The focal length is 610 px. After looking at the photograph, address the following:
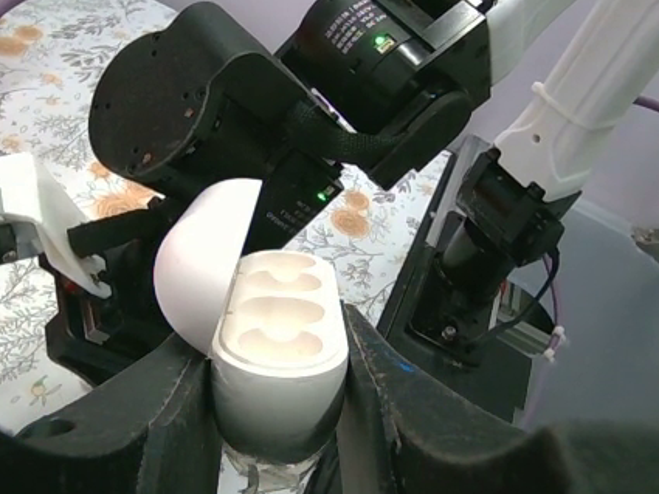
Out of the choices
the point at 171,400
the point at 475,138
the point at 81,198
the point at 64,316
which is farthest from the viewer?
the point at 475,138

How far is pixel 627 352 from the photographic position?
0.62 metres

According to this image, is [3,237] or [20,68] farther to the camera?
[20,68]

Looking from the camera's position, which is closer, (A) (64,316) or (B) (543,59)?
(A) (64,316)

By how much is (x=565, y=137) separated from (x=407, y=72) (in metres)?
0.24

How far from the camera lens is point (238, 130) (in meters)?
0.22

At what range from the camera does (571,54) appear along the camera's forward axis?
1.405ft

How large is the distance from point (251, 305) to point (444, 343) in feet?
1.43

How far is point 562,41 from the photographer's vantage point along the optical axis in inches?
28.64

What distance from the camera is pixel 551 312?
0.63 meters

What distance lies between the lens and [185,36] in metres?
0.21

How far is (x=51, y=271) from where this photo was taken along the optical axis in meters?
0.27

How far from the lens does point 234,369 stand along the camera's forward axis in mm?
98

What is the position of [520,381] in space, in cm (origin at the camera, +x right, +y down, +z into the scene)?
(16.3, 11.6, 53.5)

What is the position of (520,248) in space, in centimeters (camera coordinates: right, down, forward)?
(15.4, 0.1, 50.6)

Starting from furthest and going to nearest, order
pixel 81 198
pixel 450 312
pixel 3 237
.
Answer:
pixel 450 312, pixel 81 198, pixel 3 237

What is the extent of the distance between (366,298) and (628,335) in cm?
29.8

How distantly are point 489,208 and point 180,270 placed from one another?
43.3 cm

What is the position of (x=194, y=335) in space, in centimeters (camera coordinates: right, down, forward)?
(-2.4, 1.5, 10.5)

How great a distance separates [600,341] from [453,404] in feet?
1.95

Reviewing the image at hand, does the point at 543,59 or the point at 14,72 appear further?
the point at 543,59

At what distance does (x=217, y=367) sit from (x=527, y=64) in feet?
2.44

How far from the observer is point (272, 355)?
0.10m
